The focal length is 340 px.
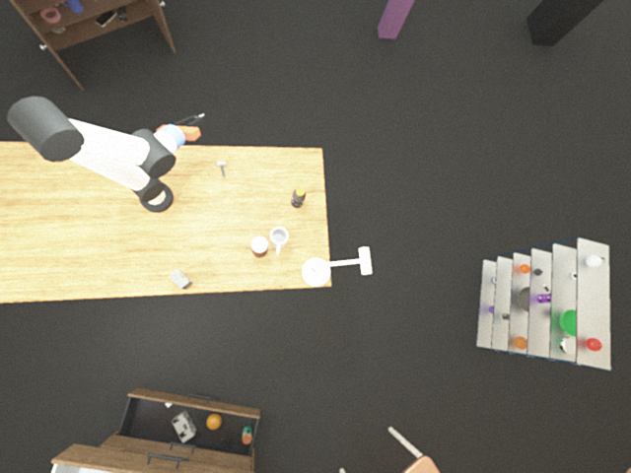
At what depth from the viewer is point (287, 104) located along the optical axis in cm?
248.3

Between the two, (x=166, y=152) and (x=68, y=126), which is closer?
(x=68, y=126)

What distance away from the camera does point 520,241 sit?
2.55 m

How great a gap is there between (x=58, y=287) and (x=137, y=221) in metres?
0.36

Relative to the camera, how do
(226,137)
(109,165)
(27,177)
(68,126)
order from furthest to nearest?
(226,137)
(27,177)
(109,165)
(68,126)

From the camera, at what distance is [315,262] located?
139.2 cm

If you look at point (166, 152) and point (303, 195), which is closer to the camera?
point (166, 152)

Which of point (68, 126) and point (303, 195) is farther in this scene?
point (303, 195)

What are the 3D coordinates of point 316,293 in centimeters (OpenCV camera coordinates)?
(1.0, 37.4, 222.0)

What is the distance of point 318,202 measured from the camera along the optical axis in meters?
1.47

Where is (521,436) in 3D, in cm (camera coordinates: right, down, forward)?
(136.1, 132.2, 223.1)

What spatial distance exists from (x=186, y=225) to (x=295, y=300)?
102.3cm

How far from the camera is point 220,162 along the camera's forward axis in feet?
4.59

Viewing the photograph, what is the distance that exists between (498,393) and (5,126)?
3.65 metres

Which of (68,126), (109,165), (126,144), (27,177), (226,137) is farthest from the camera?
(226,137)

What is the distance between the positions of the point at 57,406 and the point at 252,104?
220.3 centimetres

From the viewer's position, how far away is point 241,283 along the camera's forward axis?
1345 mm

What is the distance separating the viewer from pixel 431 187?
252.5 centimetres

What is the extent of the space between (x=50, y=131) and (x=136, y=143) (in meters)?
0.21

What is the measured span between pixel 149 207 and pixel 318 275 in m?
0.72

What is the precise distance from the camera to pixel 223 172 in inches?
55.27

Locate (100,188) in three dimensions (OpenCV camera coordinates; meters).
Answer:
(-0.855, -0.190, 1.337)

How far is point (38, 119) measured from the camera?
2.304 ft
